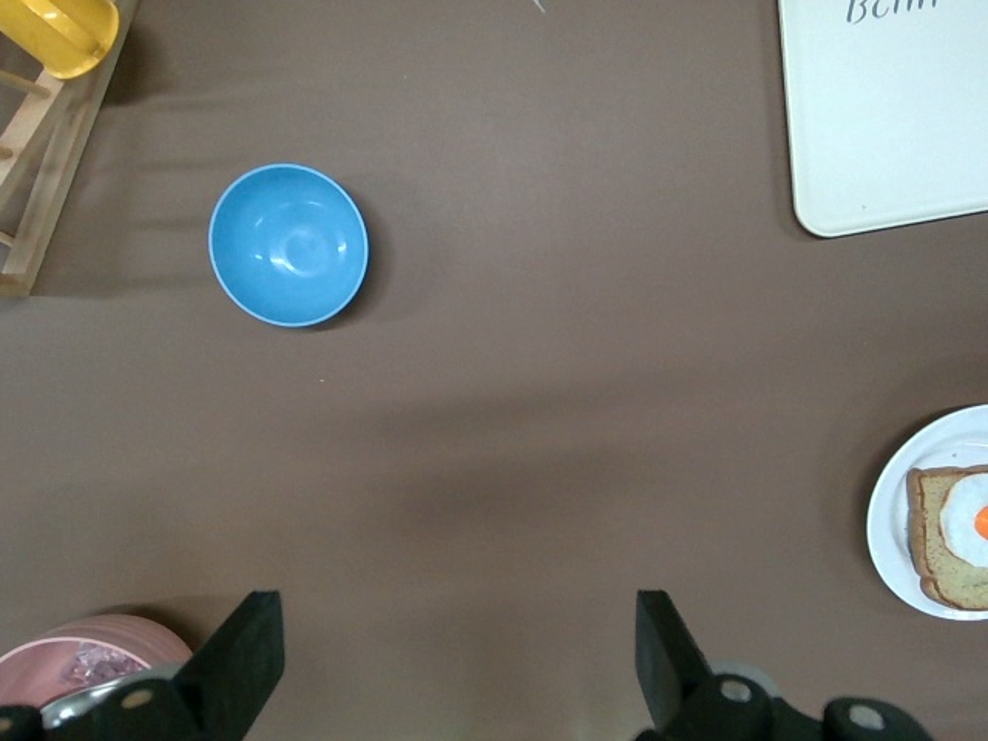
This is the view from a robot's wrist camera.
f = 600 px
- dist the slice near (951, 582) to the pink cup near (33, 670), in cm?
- roughly 88.6 cm
